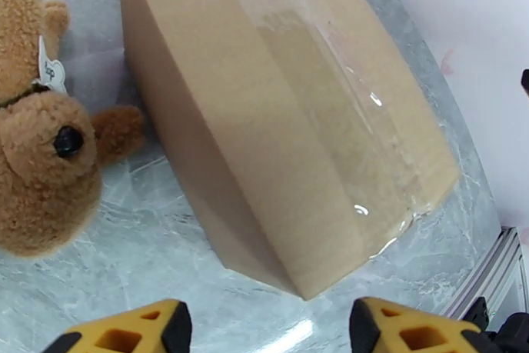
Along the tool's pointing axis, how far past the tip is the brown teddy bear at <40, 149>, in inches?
2.7
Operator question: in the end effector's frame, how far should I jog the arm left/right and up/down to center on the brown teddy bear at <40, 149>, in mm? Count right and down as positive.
[-129, -22]
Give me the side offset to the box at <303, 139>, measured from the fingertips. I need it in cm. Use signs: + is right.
1.1
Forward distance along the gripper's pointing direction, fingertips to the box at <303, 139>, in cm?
6.9
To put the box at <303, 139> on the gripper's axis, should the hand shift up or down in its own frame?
up
